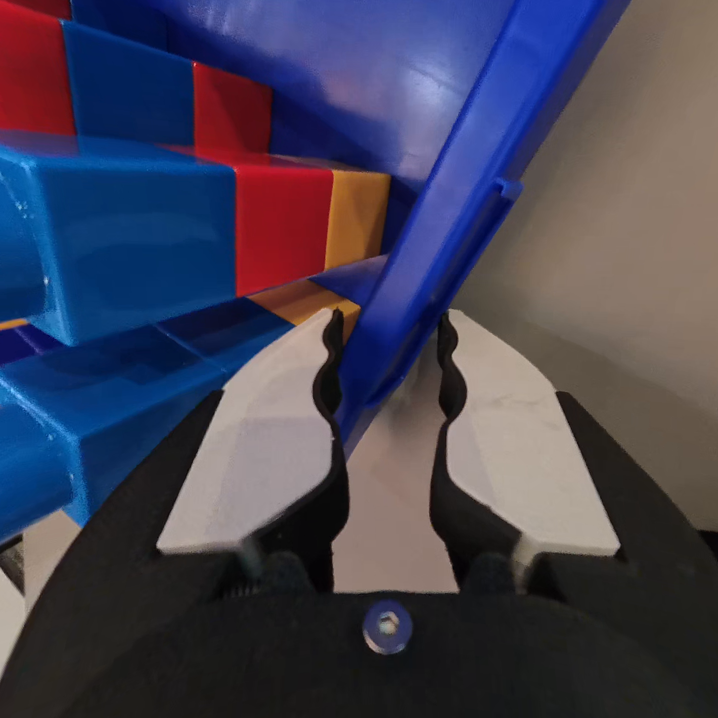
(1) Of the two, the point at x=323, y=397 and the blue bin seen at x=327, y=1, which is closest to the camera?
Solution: point at x=323, y=397
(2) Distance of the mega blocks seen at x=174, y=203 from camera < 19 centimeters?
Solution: yes
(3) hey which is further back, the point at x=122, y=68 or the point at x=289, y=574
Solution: point at x=122, y=68
